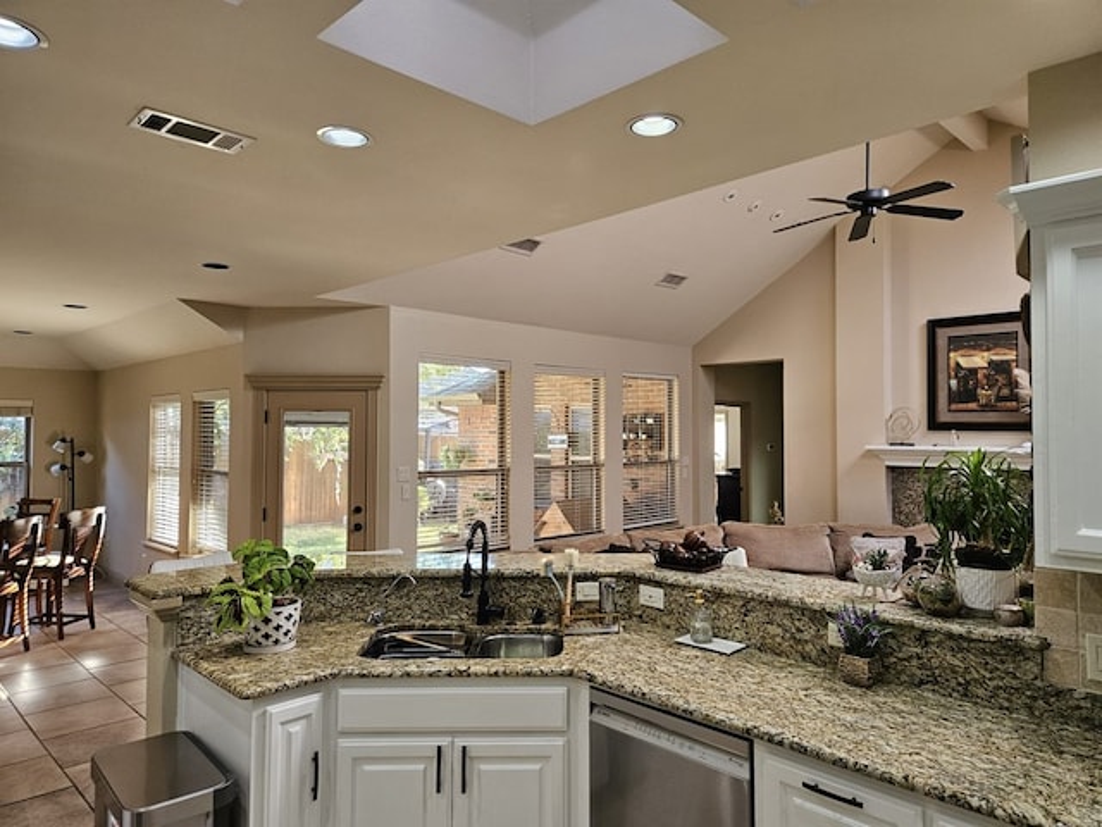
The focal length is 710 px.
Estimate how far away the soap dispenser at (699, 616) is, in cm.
250.7
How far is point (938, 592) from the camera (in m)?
2.08
